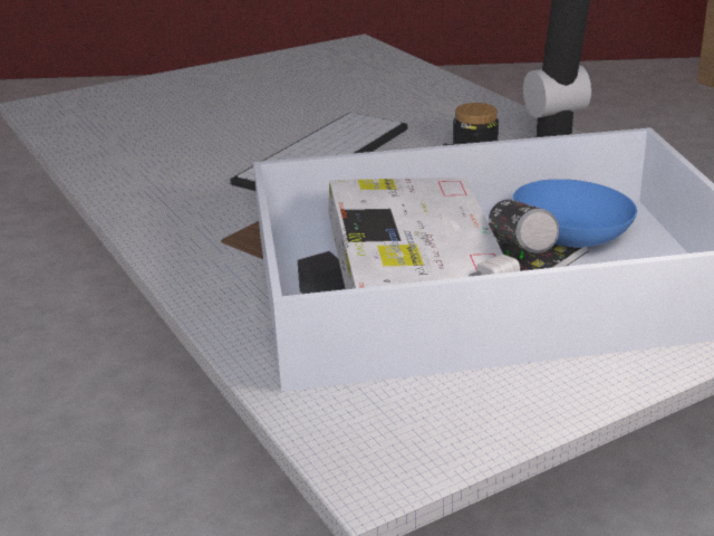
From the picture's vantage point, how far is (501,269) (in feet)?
3.850

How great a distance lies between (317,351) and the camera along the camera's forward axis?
44.95 inches

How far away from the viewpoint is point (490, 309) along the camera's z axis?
114.9 centimetres

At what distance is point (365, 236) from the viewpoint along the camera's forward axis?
4.188 ft

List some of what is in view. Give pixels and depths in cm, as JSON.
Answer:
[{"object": "bowl", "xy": [580, 209], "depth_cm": 148.2}, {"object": "can", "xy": [523, 226], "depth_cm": 118.6}, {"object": "block", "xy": [320, 274], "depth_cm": 130.1}]

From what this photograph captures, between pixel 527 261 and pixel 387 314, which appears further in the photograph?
pixel 527 261

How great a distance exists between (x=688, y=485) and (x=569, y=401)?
0.980m

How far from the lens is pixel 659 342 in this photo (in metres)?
1.207

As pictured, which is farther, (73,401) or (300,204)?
(73,401)

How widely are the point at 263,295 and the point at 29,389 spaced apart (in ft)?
3.924

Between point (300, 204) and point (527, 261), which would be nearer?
point (527, 261)

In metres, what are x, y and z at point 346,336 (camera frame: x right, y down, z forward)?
(-0.012, 0.077, 1.138)

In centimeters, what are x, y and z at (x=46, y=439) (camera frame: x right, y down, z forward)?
(-66.5, 36.7, 217.8)

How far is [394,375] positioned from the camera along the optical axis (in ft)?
3.850

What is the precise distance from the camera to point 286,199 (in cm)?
147.5

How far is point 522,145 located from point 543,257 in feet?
0.648

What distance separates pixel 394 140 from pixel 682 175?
1.931 feet

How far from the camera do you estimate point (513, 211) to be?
1227mm
